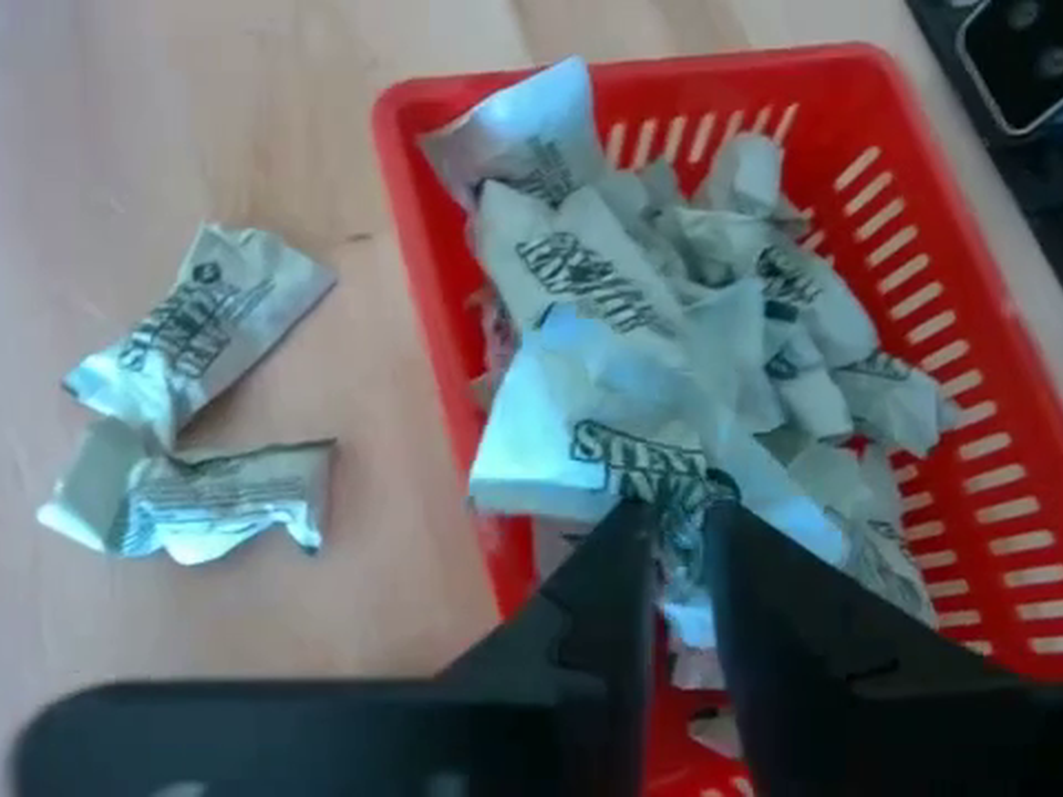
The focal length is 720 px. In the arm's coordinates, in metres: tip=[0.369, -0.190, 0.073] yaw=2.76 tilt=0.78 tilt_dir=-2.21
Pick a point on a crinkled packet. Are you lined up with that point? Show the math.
Crinkled packet: at (249, 286)
Going straight down, the gripper lands at: (684, 530)
Error right in the image ≈ -0.083 m
Error up in the image ≈ 0.062 m
Image right, in the arm's axes = (cos(yaw), sin(yaw)) = (cos(2.76), sin(2.76)) = (-0.928, 0.372)
Image up, in the arm's axes = (-sin(yaw), cos(yaw)) = (-0.372, -0.928)
Move = error right * image right + error up * image up = -0.083 * (-0.928, 0.372) + 0.062 * (-0.372, -0.928) = (0.054, -0.088) m
Goal = tip + move = (0.369, -0.190) + (0.054, -0.088) = (0.423, -0.278) m
Distance to move = sqrt(0.054^2 + (-0.088)^2) = 0.103 m
Lined up (within 0.02 m)? 0.103 >= 0.02, so no
